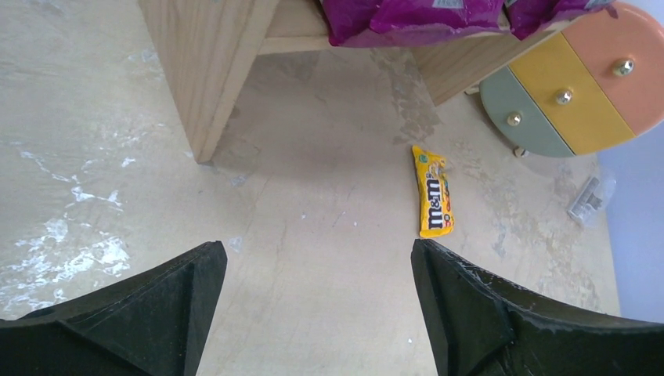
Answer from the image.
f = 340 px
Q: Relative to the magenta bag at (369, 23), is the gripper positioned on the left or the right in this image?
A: left
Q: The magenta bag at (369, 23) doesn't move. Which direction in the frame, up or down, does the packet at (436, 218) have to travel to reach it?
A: up
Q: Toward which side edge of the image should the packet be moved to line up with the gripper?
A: left
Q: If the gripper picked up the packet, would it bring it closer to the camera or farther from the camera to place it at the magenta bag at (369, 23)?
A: closer
